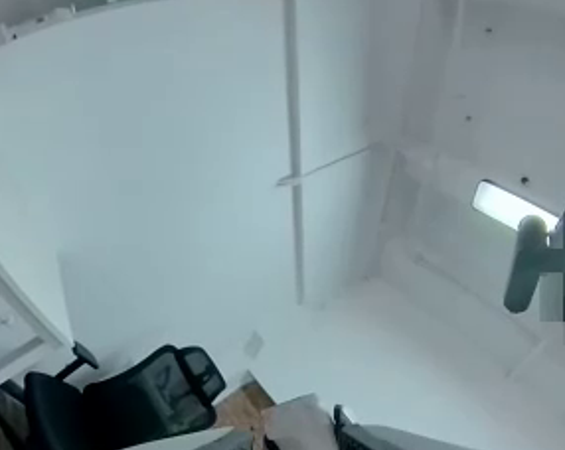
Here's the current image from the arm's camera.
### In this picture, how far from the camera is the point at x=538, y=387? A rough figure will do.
196 cm

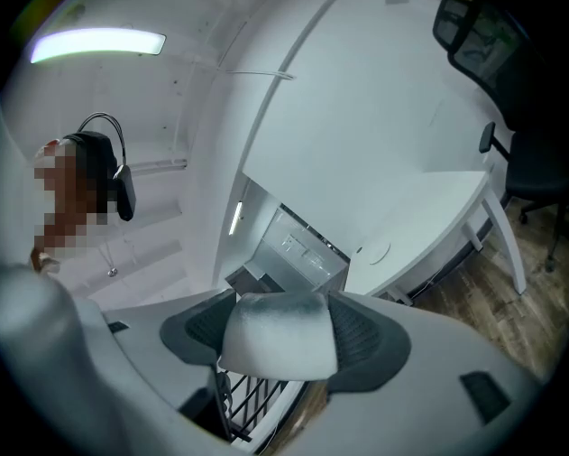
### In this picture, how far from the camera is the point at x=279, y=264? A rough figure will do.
559 cm

